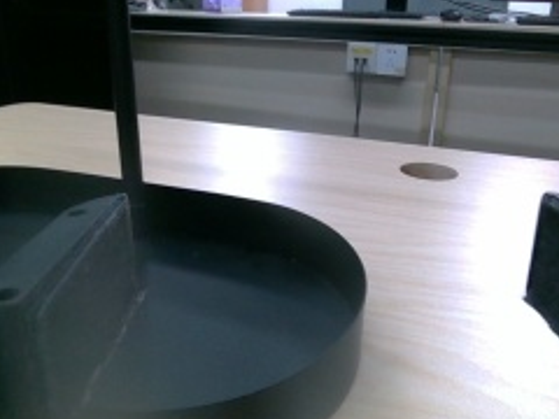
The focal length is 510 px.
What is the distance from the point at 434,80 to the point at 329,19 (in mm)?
332

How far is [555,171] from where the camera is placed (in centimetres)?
44.7

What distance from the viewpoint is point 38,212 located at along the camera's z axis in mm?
332

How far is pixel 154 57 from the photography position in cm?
168.2

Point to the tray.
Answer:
(145, 294)

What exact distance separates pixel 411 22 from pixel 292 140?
928 mm

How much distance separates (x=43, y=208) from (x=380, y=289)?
0.221 m

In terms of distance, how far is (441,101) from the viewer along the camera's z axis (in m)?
1.370

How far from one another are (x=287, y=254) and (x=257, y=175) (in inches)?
6.32

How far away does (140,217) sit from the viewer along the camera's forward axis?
11.65 inches

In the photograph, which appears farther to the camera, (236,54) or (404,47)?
(236,54)

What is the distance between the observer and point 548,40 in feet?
3.797

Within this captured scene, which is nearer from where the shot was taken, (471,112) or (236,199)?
(236,199)

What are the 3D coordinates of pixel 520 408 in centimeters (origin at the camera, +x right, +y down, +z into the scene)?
(8.8, 7.2, 18.4)

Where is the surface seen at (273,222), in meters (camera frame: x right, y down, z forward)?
(-0.003, 0.007, 0.273)

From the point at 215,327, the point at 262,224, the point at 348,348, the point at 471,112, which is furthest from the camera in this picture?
the point at 471,112

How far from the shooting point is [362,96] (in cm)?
145.9

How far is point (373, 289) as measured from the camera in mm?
260
